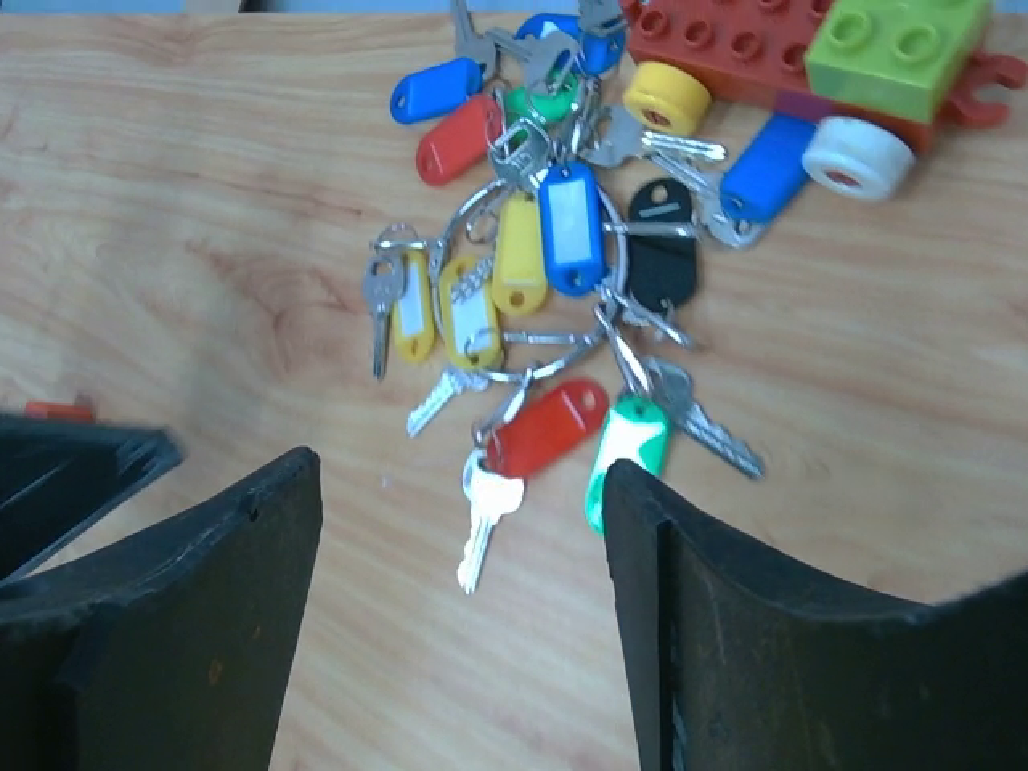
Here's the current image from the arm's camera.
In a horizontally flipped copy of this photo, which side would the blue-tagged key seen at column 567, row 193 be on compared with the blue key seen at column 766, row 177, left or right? right
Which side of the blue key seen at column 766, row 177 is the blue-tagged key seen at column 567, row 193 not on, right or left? right
